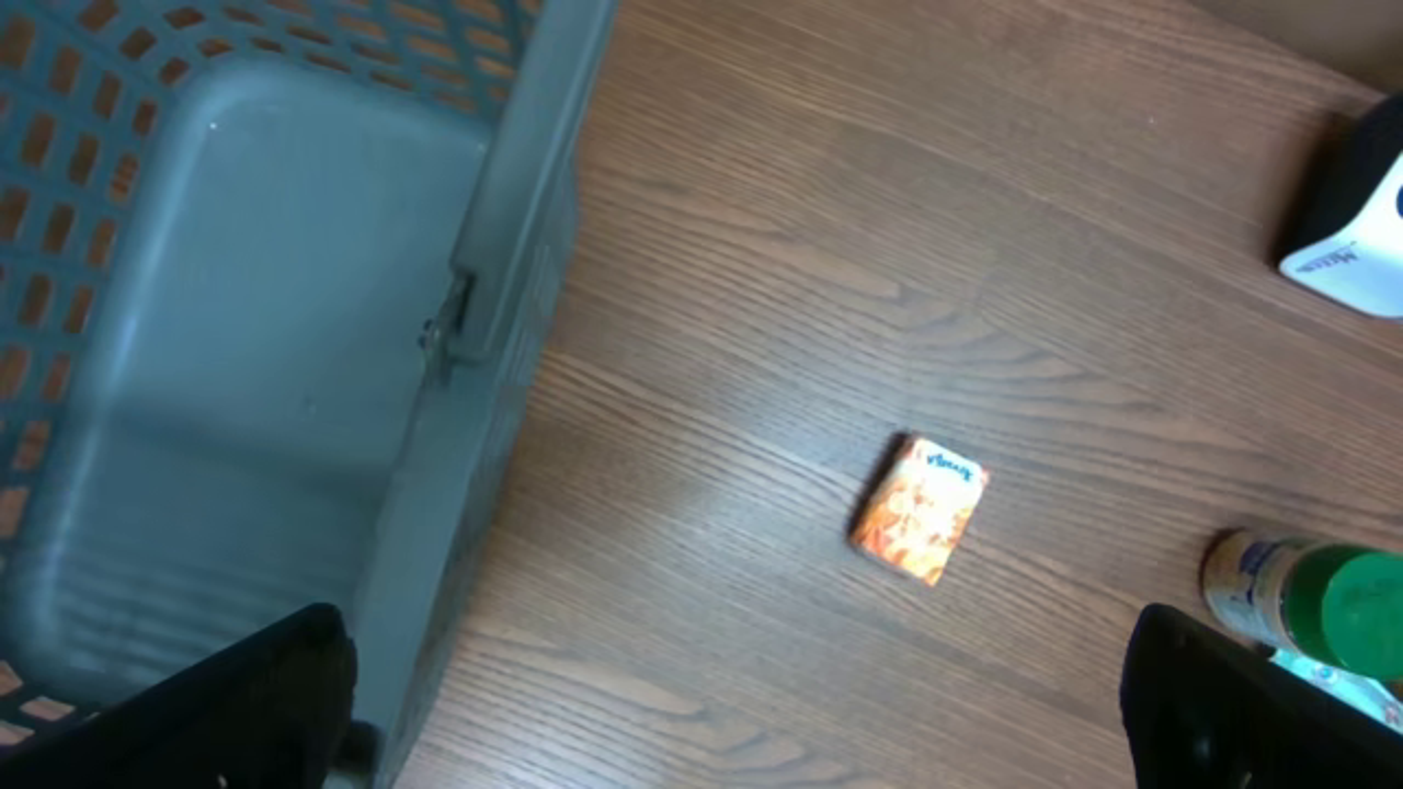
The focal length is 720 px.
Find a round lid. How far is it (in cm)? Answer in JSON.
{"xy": [1362, 603], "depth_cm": 36.4}
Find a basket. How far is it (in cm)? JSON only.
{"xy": [290, 161], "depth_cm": 40.7}
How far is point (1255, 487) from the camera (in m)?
0.454
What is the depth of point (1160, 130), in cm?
46.0
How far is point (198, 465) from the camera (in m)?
0.397
